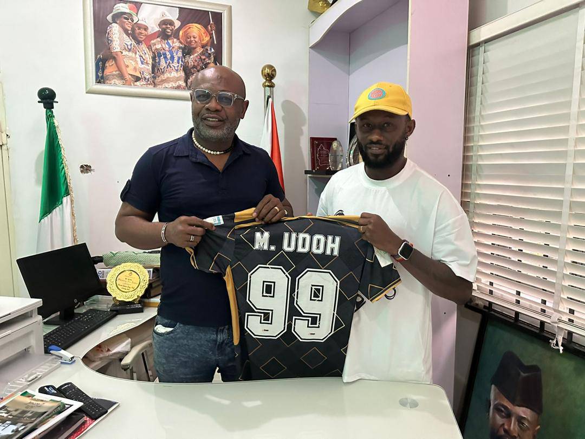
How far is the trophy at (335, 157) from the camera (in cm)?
282.8
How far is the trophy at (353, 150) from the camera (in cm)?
242.6
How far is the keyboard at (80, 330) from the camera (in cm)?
190.4
